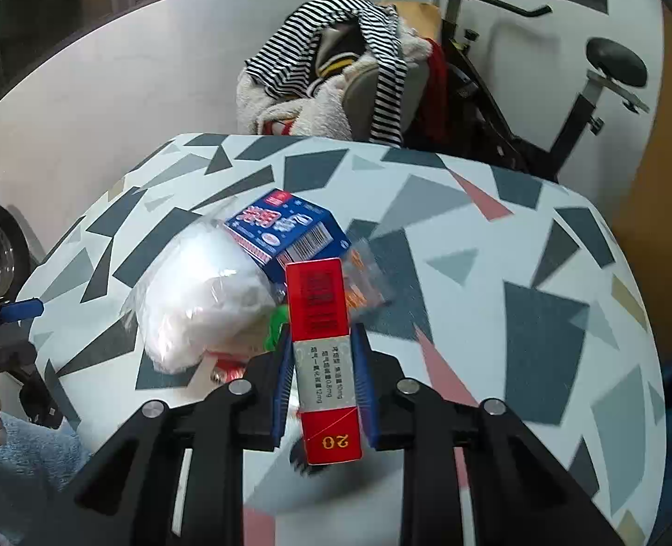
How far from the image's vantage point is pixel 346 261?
0.236m

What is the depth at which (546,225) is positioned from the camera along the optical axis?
0.311 m

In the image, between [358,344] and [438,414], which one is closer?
[438,414]

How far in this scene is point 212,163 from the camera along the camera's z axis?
47.6cm

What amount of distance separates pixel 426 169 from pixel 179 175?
43.8 cm

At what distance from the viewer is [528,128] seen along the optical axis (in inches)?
33.39

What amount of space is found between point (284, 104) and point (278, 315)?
0.763 metres

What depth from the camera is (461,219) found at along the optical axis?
324 millimetres

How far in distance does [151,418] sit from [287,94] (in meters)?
0.928

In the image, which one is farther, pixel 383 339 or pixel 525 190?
pixel 525 190

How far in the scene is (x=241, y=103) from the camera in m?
0.820

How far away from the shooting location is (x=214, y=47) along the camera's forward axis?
750mm

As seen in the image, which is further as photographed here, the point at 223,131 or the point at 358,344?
the point at 223,131

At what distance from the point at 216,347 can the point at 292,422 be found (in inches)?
3.06

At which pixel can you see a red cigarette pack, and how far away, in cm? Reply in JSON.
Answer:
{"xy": [322, 337], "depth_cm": 11.0}

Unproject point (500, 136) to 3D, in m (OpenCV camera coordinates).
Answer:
(0.445, -0.356, 0.609)

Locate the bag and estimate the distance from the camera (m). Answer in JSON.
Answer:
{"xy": [206, 305], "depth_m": 0.177}

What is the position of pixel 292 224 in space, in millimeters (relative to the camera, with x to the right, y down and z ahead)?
(-37, -41, 241)

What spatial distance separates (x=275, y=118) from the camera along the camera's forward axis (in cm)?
74.2
